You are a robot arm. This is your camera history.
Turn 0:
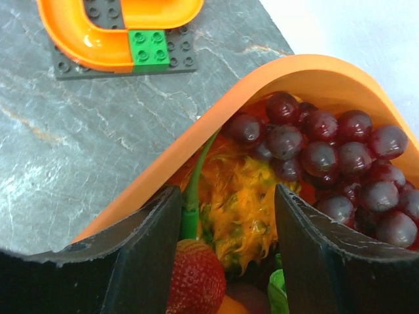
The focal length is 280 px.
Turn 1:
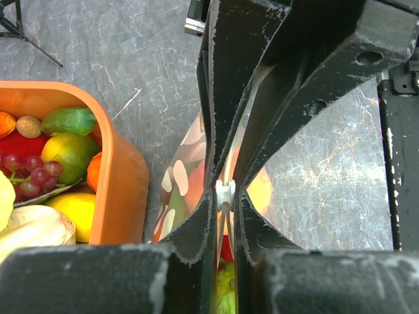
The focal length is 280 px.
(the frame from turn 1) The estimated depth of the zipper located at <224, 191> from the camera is 13 cm.
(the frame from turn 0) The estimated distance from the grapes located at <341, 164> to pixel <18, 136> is 25 cm.
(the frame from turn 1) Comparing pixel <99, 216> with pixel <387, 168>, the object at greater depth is pixel <387, 168>.
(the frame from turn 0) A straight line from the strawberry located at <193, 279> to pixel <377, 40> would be 30 cm long.
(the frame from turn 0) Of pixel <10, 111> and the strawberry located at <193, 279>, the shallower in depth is the strawberry located at <193, 279>.
